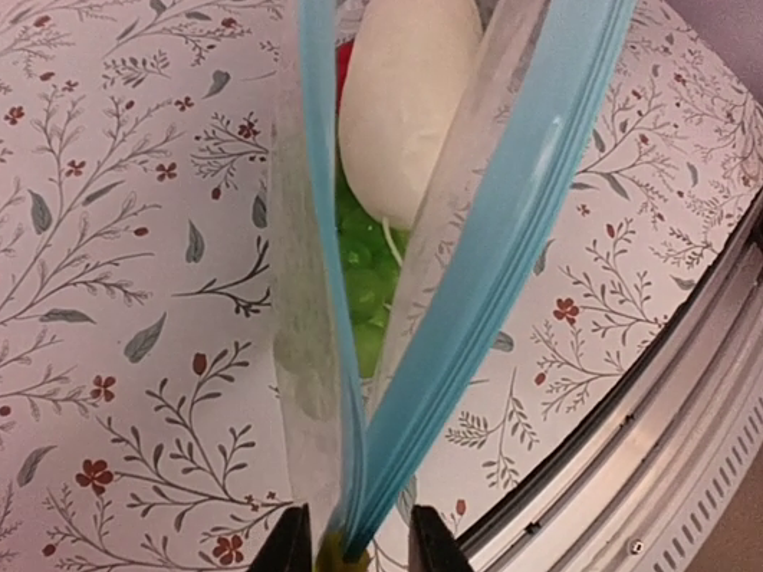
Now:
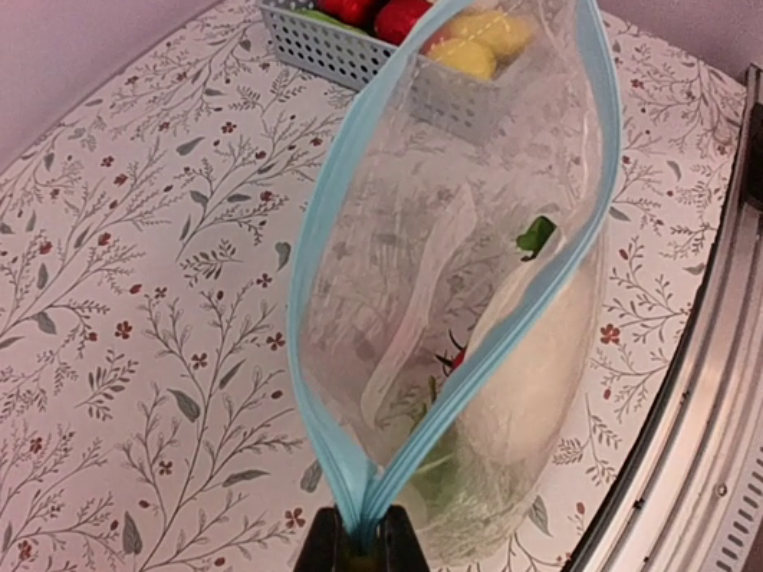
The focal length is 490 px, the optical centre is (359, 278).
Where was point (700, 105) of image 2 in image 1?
[737, 130]
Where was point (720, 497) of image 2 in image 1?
[630, 555]
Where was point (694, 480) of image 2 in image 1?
[607, 524]
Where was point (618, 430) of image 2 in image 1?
[539, 428]
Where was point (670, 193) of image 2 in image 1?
[680, 193]
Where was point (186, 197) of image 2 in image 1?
[144, 1]
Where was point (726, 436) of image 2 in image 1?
[659, 484]
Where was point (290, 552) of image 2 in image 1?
[84, 429]
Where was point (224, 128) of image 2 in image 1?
out of view
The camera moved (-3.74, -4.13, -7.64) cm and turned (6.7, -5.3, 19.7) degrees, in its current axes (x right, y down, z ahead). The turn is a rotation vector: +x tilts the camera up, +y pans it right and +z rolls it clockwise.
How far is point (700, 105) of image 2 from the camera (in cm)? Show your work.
Same point in image 1: (737, 130)
Lens distortion: too large to triangulate
Estimated depth: about 47.4 cm
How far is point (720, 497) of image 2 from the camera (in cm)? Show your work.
Same point in image 1: (630, 555)
Lens distortion: too large to triangulate
Estimated depth: about 27.6 cm
